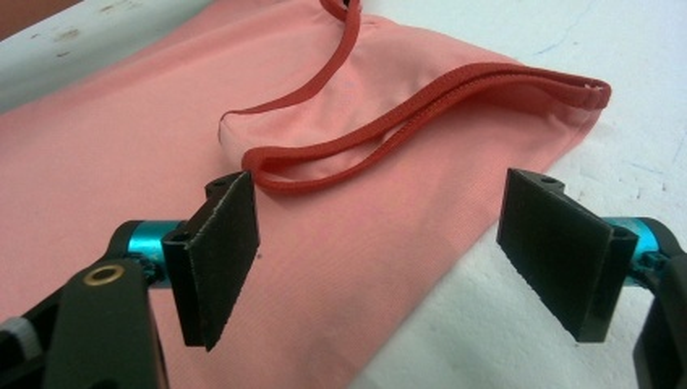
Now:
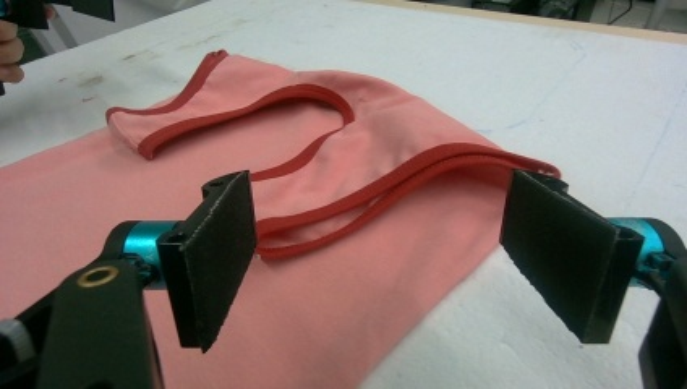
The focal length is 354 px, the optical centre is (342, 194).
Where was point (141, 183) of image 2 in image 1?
[125, 136]
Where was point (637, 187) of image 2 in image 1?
out of view
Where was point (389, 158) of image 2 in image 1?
[405, 84]
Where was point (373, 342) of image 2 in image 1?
[399, 292]
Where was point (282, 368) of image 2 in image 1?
[295, 326]
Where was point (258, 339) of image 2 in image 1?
[265, 295]
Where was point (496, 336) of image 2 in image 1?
hidden
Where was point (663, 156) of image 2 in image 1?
out of view
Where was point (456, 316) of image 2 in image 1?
[495, 259]
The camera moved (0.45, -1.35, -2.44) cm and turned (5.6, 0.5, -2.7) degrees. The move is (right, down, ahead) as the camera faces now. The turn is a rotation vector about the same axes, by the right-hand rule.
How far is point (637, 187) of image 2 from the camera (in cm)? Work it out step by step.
In image 1: out of view, so can't triangulate
Depth: about 18.3 cm
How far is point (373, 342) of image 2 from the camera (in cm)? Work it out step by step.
In image 1: (399, 292)
Lens distortion: small
Corrected for the turn = (399, 292) rotated by (-5.6, -0.5, 2.7) degrees = (392, 333)
Parallax in x = 392 - 373 = 19 px
Pixels from centre = 392 - 342 = 50 px
Depth = (focal length * move right - pixels from centre * move ahead) / parallax = (354 * 0.45 - 50 * (-2.44)) / 19 = (159.3 - (-122)) / 19 = 281.3 / 19 = 14.8 cm
